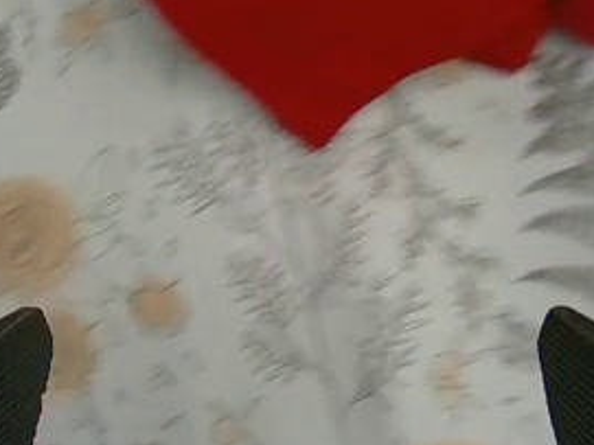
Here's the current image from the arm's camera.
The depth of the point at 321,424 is 0.297 m.
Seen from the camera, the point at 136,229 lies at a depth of 0.304 m.
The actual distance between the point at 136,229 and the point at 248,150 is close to 0.048 m.
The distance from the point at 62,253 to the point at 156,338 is 0.045 m.
